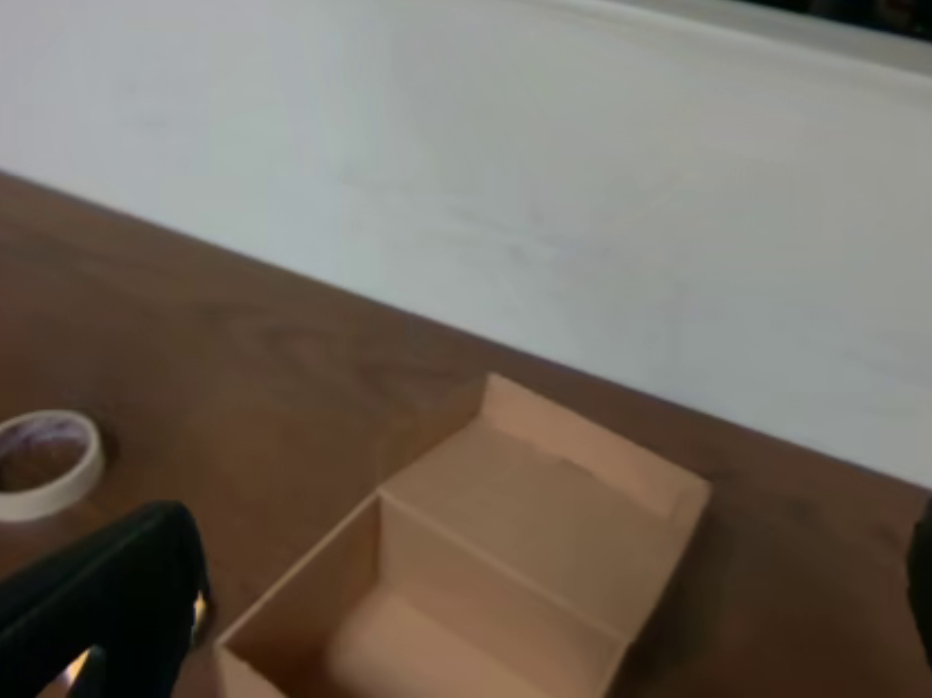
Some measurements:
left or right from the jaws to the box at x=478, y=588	Left.
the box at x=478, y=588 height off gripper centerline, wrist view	Down: 31cm.
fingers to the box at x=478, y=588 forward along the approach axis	28cm.
